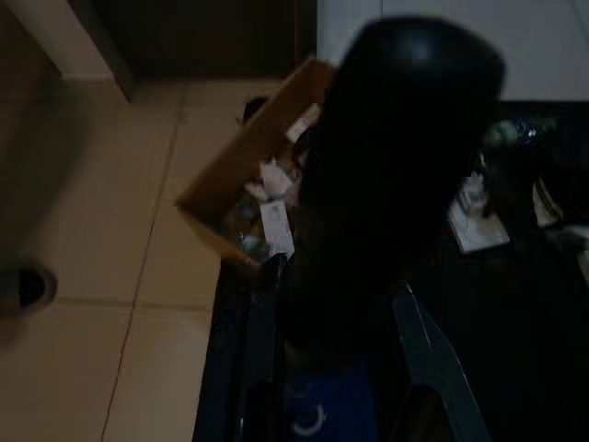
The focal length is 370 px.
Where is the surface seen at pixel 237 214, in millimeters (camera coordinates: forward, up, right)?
(668, 18, -110)

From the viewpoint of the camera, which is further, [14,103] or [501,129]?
[14,103]

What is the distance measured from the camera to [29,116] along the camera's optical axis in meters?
0.842

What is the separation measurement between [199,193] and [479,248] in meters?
0.476

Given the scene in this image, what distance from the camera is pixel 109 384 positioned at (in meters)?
0.621

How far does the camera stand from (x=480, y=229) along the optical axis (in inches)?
25.08

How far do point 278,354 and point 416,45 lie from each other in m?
0.062

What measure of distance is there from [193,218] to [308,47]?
450mm

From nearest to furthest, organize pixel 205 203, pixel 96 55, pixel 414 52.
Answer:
pixel 414 52 → pixel 205 203 → pixel 96 55

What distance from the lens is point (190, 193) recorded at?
555mm

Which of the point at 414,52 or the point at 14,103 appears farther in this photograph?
the point at 14,103

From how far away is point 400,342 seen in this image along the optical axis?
6.9 cm

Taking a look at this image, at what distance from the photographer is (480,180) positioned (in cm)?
66.6

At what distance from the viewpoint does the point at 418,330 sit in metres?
0.071

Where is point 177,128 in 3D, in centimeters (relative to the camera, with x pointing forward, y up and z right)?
(81.2, 21.4, -27.0)

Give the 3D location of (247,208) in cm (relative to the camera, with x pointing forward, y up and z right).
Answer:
(66.4, 2.8, -9.2)

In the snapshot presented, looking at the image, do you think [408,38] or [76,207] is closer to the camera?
[408,38]

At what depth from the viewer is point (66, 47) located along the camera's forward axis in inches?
28.73

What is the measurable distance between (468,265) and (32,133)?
966 millimetres

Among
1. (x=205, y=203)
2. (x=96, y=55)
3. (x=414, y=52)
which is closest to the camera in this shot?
(x=414, y=52)

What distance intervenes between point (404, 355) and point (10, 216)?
3.122 feet

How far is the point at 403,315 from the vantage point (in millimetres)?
72
